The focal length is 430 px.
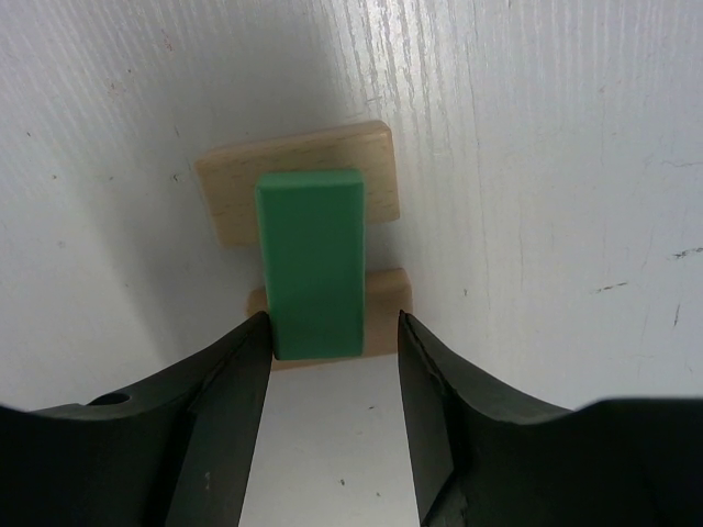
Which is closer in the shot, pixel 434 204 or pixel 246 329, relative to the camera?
pixel 246 329

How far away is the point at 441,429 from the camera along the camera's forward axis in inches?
2.89

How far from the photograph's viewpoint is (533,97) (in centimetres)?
13.8

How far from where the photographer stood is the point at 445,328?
0.584 ft

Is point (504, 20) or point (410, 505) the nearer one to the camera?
point (504, 20)

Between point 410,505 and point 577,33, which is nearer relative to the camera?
point 577,33

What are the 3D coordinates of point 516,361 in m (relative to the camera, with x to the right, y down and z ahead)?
(0.073, 0.041, 0.189)

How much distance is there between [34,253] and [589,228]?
0.661 feet

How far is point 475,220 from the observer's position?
15.6 centimetres

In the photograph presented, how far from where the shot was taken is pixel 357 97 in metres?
0.13

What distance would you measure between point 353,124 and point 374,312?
6.5cm

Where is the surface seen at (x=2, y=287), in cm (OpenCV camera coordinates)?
(-12.6, 0.6, 15.3)

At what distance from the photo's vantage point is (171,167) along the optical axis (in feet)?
0.46

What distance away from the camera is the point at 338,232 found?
124mm

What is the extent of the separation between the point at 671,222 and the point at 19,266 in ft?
0.79

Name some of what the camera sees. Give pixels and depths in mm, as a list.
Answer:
- mint green block (311, 261): 127 mm

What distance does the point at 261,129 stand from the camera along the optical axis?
136 millimetres

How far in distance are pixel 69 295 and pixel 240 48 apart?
0.354 feet
